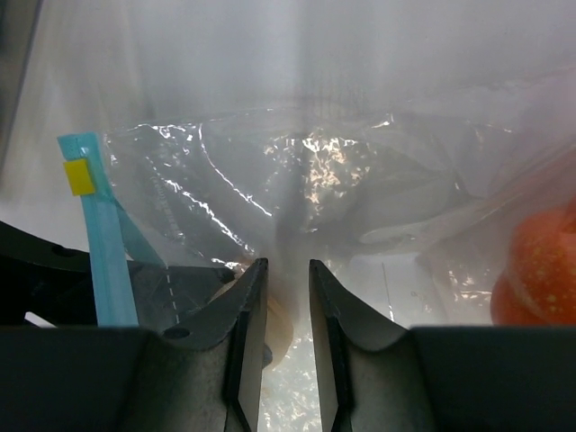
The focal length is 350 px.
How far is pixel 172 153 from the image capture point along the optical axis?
16.5cm

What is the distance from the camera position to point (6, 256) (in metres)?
0.129

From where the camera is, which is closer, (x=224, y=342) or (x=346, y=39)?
(x=224, y=342)

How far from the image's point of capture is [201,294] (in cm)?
16.5

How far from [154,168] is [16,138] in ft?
0.418

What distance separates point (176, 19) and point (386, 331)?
0.148 meters

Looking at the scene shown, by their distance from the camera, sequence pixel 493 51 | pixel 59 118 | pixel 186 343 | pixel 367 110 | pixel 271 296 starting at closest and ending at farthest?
pixel 186 343, pixel 493 51, pixel 367 110, pixel 271 296, pixel 59 118

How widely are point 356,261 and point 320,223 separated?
0.074 feet

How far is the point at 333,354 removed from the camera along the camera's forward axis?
0.270 feet

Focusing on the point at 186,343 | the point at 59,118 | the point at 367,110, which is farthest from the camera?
the point at 59,118

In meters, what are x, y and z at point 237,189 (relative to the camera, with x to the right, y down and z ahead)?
(-0.025, -0.014, 0.159)

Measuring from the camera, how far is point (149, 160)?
6.60 inches

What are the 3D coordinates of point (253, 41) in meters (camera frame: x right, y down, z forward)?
(-0.015, -0.070, 0.137)

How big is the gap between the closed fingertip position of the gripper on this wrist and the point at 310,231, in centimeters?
1.8

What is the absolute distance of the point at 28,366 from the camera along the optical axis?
3.2cm

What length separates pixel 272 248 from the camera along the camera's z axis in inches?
6.47

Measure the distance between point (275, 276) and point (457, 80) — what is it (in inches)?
4.37

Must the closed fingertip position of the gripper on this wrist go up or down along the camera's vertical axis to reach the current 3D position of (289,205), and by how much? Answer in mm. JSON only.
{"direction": "up", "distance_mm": 25}

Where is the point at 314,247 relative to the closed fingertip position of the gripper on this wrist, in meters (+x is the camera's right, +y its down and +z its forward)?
(0.012, -0.007, 0.008)

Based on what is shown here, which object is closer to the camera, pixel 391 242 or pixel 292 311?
pixel 391 242

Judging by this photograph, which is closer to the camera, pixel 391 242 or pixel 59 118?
pixel 391 242

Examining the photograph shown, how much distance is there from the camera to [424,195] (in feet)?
0.429

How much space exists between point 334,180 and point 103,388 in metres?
0.120

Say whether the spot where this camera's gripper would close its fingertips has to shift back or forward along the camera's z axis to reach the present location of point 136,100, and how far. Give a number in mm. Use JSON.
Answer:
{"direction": "forward", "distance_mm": 23}

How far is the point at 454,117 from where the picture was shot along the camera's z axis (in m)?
0.117

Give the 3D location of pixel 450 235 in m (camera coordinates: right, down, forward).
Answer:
(0.060, 0.006, 0.132)
